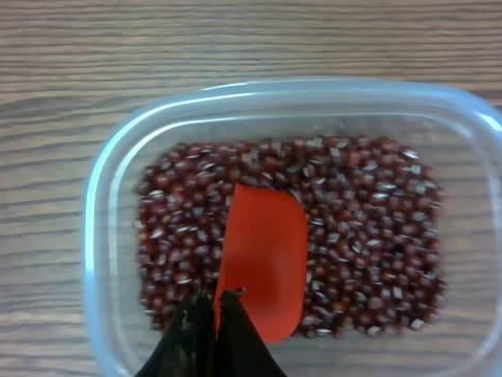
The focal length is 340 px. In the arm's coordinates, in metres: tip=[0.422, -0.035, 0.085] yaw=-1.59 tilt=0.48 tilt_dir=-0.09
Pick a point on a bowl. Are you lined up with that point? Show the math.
Bowl: pixel (486, 338)
Spot straight below the gripper: (215, 269)
Error right in the picture ≈ 0.150 m
Error up in the picture ≈ -0.044 m
Picture right, in the arm's axes = (cos(yaw), sin(yaw)) = (cos(-1.59), sin(-1.59)) = (-0.019, -1.000)
Picture up, in the arm's axes = (-sin(yaw), cos(yaw)) = (1.000, -0.019)
Move = error right · picture right + error up · picture up = 0.150 · (-0.019, -1.000) + (-0.044) · (1.000, -0.019) = (-0.047, -0.149) m
New position = tip + move = (0.422, -0.035) + (-0.047, -0.149) = (0.375, -0.184) m
Length of the move = √((-0.047)² + (-0.149)²) = 0.156 m
Lined up (within 0.02 m)? 0.156 ≥ 0.02, so no
